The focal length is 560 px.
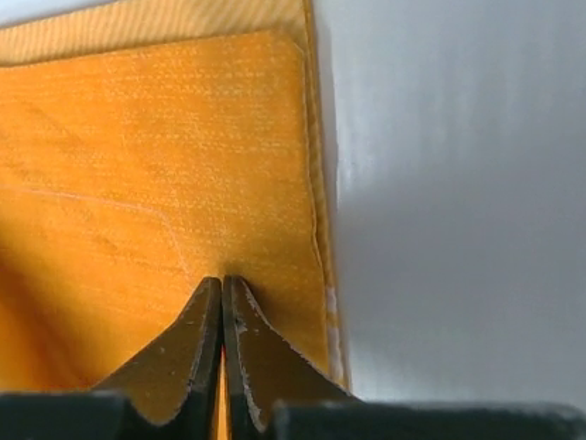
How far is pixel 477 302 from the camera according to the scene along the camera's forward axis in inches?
4.37

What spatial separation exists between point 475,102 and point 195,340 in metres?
0.063

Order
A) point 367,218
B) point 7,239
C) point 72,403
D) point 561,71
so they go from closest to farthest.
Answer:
point 72,403 < point 561,71 < point 367,218 < point 7,239

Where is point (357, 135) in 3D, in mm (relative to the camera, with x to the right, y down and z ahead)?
(13, -17, 110)

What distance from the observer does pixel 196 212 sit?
0.463 ft

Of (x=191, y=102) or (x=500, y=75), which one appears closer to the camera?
(x=500, y=75)

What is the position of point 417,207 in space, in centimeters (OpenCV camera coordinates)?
(2.4, -0.3, 11.0)

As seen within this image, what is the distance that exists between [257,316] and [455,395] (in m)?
0.047

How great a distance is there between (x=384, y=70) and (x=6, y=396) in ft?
0.285

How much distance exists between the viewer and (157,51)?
4.94 inches

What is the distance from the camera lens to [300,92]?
0.112m

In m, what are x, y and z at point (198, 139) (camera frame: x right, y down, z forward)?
(-0.023, -0.019, 0.130)

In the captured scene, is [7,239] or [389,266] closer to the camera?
[389,266]

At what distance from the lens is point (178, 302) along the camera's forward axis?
161mm

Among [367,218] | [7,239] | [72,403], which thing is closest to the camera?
[72,403]

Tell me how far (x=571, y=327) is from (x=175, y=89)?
0.310 feet

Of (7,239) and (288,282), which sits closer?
(288,282)

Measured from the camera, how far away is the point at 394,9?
97mm

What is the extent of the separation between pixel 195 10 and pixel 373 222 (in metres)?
0.059

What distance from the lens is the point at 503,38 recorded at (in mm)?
91

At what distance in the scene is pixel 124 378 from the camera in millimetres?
79

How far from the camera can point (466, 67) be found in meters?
0.095

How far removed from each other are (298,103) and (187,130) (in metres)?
0.032
